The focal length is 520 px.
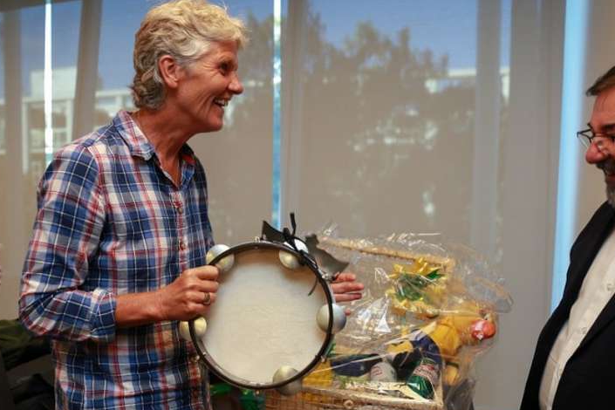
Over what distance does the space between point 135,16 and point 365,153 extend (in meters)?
1.52

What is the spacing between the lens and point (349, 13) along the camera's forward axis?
8.36ft

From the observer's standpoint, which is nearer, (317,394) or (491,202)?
(317,394)

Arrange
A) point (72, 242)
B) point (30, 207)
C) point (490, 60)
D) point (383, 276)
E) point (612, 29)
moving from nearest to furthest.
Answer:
point (72, 242) < point (383, 276) < point (612, 29) < point (490, 60) < point (30, 207)

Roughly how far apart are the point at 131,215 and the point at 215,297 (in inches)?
10.0

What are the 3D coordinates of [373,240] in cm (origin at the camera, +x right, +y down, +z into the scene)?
(19, 10, 151)

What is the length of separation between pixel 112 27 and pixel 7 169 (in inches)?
44.5

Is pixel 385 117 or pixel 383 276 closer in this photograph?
pixel 383 276

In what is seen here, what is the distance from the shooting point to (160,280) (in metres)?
1.10

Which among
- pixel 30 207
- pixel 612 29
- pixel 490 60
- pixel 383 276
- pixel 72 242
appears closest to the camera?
pixel 72 242

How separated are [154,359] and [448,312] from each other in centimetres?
68

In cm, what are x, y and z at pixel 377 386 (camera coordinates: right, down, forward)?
(14, 37, 103)

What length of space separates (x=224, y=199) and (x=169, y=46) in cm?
166

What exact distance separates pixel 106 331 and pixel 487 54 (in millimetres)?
2056

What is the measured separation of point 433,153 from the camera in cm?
245

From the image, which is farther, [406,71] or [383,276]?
[406,71]

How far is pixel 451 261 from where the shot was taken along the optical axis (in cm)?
138

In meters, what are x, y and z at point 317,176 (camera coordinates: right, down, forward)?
(0.05, -0.14, 2.60)

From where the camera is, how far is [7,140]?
3.21 metres

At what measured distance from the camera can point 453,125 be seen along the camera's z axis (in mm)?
2422

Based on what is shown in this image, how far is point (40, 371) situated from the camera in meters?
1.81

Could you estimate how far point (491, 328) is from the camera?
120 cm

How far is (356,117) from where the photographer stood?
2.54m
